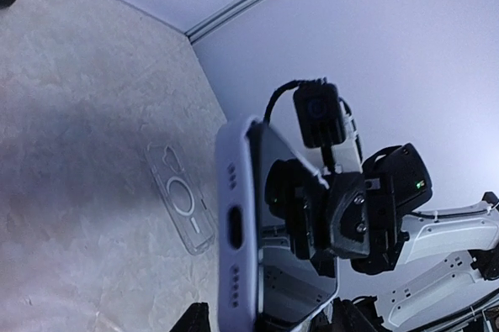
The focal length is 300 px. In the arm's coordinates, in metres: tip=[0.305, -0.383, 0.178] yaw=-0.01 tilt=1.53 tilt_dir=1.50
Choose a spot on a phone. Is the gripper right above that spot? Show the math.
Phone: pixel (271, 291)
Going straight down, the gripper lands at: (271, 314)
Error right in the picture ~ -0.017 m
Error up in the picture ~ -0.004 m
Picture right, in the arm's axes = (cos(yaw), sin(yaw)) = (cos(-0.01), sin(-0.01)) = (1.000, -0.010)
Picture up, in the arm's axes = (-sin(yaw), cos(yaw)) = (0.010, 1.000)
Move = error right * picture right + error up * picture up = -0.017 * (1.000, -0.010) + (-0.004) * (0.010, 1.000) = (-0.017, -0.004) m
Goal = tip + move = (0.305, -0.383) + (-0.017, -0.004) = (0.288, -0.387) m
Length of the move = sqrt((-0.017)**2 + (-0.004)**2) = 0.017 m
Lined up (within 0.02 m)? 0.017 < 0.02, so yes
